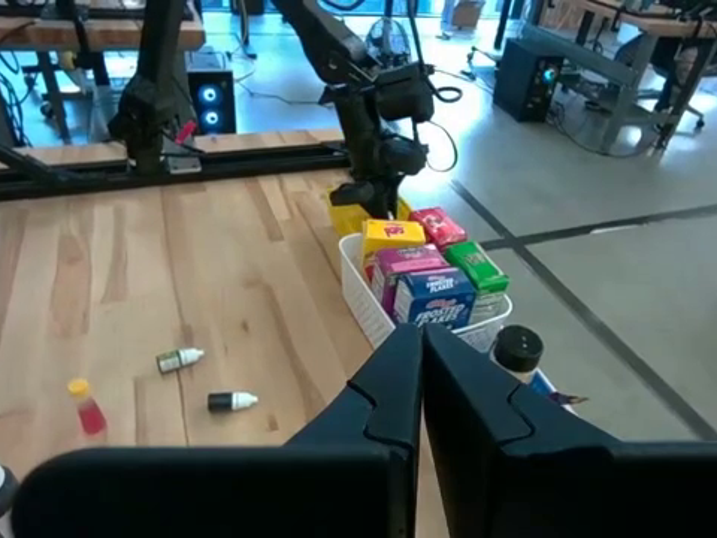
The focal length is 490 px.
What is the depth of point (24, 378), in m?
0.498
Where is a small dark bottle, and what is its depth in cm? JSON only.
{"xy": [517, 348], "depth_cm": 45.9}
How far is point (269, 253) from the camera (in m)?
0.709
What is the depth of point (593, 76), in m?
3.434
